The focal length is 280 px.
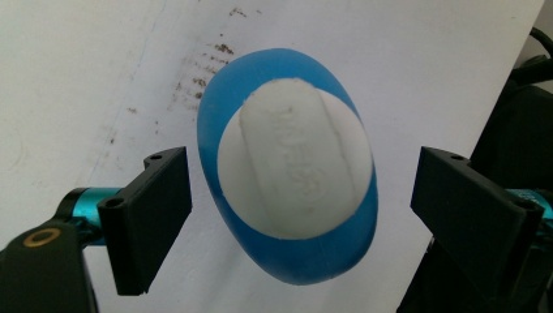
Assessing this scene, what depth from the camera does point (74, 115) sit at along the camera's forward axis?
0.242 metres

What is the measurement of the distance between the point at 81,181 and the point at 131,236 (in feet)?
0.716

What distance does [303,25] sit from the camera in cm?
24.6

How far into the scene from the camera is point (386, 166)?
0.251m

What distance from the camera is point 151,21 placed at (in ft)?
0.793

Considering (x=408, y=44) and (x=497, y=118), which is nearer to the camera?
(x=408, y=44)

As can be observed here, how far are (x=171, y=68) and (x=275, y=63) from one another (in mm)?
188

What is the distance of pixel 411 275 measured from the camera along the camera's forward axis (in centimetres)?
25.4

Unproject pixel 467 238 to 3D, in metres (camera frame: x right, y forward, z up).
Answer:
(0.053, 0.078, -0.023)

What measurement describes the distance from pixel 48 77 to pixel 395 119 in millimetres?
303

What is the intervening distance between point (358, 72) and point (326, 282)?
0.188 m

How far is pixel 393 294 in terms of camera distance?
254 mm

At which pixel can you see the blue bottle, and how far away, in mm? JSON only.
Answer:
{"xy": [291, 176], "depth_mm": 51}

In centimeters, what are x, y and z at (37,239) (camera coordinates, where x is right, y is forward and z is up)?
(-5.3, 6.2, -1.8)

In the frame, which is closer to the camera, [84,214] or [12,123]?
[84,214]

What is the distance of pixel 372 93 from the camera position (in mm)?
249

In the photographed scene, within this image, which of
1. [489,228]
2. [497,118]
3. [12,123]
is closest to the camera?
[489,228]

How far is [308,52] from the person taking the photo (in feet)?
0.809
